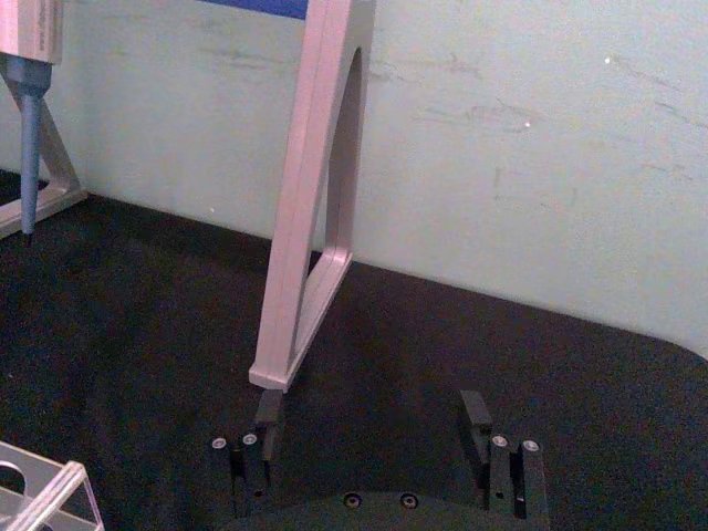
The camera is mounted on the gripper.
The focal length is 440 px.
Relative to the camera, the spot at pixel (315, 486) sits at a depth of 0.229 meters.
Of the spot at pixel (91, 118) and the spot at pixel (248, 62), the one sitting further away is the spot at pixel (91, 118).
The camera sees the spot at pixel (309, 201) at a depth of 0.234 meters.
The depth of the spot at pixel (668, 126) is 0.311 meters.
